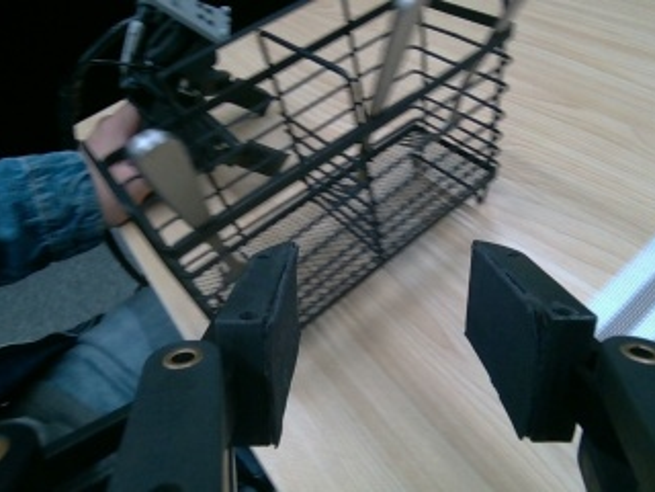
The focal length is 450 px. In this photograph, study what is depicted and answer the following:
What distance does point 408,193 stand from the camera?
33.1 centimetres

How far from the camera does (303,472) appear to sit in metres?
0.23

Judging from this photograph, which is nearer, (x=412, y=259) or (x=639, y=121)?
(x=412, y=259)

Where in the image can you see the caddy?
(365, 175)

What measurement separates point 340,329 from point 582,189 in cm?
19.6

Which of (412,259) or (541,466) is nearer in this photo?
(541,466)

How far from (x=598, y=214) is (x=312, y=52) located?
0.21 meters

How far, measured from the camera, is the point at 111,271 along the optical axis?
1.30 meters

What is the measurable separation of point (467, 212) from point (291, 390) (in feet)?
0.56

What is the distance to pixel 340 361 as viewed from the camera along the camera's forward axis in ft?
0.86

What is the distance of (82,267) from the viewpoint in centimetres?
132.5

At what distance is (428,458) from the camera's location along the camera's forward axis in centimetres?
22.2

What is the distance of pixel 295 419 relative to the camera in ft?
0.81

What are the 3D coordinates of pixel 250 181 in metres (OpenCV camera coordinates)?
(-0.065, -0.055, 0.383)

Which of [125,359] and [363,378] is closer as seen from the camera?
[363,378]

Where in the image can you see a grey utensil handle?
(168, 179)

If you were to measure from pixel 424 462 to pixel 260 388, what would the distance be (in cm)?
18.2

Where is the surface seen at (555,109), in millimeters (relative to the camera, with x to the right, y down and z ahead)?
(189, -113, 359)

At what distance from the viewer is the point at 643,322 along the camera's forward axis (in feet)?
0.79
